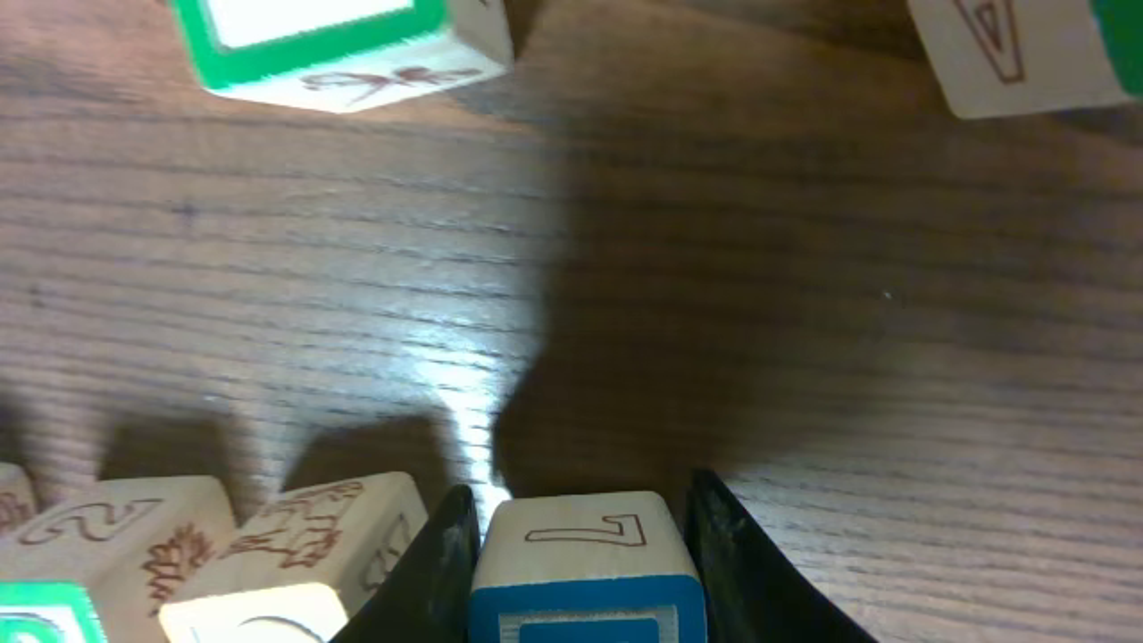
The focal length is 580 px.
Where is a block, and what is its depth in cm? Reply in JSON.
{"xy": [584, 579], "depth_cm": 7.2}
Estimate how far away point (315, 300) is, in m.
0.103
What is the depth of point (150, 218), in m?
0.101
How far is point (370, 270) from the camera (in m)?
0.099
